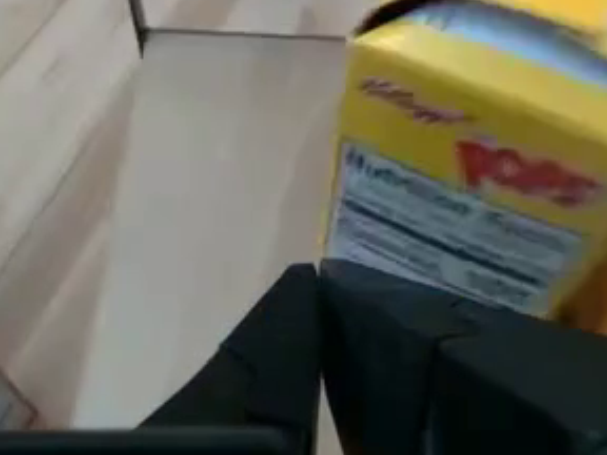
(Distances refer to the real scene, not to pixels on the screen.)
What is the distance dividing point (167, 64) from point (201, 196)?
5.7 cm

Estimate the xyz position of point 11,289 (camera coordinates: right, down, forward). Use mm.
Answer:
(-155, 33, 354)

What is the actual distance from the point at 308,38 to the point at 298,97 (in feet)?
0.078

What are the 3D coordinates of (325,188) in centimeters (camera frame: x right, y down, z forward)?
(0.7, -1.3, 22.9)

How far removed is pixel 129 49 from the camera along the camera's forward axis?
440mm

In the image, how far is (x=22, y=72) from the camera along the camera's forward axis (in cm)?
42.3

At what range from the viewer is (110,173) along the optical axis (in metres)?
0.392

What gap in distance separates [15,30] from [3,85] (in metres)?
0.049

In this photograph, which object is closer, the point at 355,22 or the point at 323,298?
the point at 323,298

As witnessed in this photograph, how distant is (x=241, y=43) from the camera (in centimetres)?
24.9

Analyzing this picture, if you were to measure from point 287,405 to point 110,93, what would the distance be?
0.391 m

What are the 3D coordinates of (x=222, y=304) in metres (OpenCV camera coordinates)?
(-0.024, 0.022, 0.202)

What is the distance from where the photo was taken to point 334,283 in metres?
0.092

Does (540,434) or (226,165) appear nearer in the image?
(540,434)

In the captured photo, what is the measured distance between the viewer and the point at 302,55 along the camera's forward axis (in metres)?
0.251

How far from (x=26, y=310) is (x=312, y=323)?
0.307 metres

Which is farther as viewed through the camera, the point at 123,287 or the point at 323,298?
the point at 123,287

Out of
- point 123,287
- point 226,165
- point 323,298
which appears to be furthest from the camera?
point 226,165

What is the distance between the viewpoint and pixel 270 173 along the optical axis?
231 millimetres

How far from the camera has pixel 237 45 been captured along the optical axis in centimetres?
24.9

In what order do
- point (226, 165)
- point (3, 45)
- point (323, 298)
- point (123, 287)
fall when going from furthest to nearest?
point (3, 45)
point (226, 165)
point (123, 287)
point (323, 298)

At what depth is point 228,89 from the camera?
9.69 inches

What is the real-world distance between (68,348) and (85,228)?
2.71 inches
